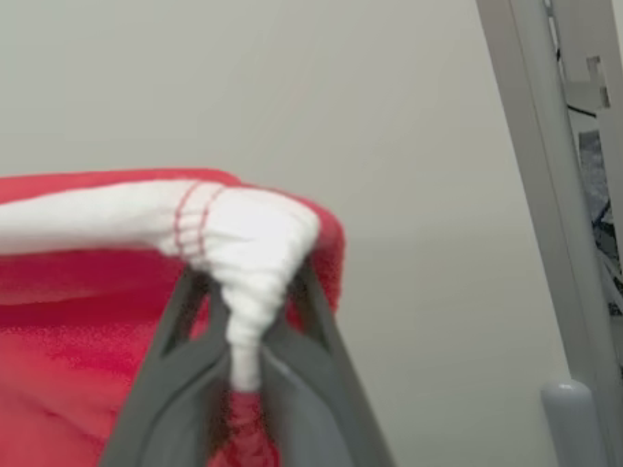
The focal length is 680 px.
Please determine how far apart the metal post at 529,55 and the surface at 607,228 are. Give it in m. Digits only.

0.137

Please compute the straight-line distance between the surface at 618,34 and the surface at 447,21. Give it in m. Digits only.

0.096

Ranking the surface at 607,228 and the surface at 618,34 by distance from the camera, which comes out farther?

surface at 607,228

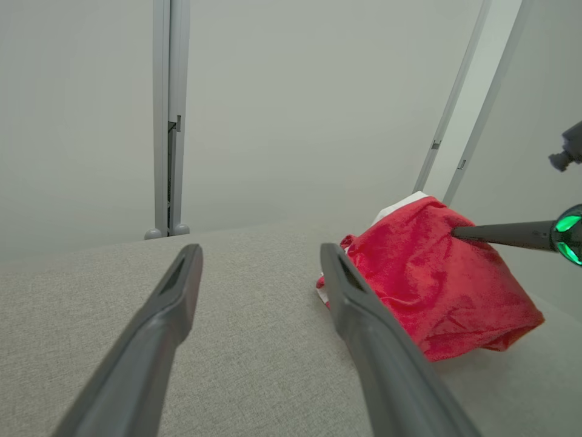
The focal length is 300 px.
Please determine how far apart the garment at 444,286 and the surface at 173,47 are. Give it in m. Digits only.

0.617

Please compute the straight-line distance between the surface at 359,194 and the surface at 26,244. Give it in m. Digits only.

0.979

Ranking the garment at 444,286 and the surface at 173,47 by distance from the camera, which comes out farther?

surface at 173,47

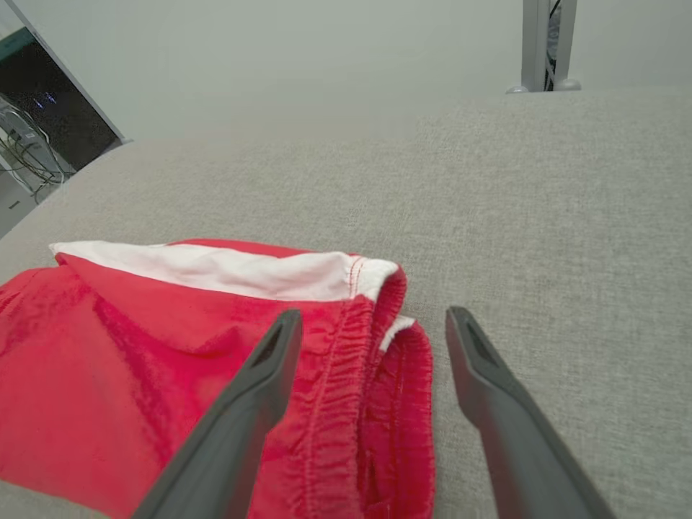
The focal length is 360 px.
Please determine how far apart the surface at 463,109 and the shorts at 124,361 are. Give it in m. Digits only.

0.318

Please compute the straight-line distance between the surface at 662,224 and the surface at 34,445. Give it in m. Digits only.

0.353

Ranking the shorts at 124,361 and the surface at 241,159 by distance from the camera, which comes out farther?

surface at 241,159

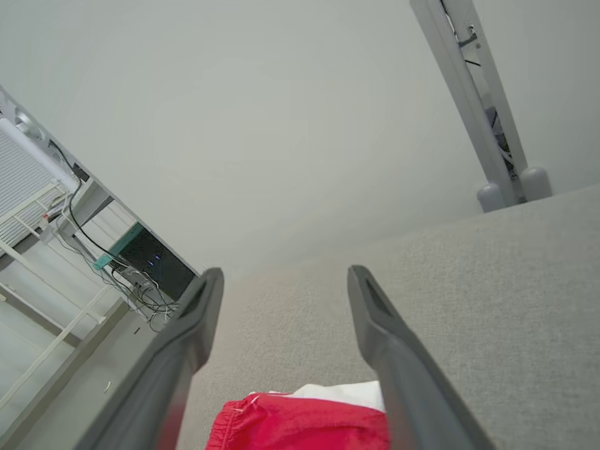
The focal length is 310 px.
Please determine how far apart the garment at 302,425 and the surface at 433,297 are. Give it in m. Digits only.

0.170

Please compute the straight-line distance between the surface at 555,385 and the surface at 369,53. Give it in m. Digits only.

0.519

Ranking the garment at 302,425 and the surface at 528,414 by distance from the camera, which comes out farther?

garment at 302,425

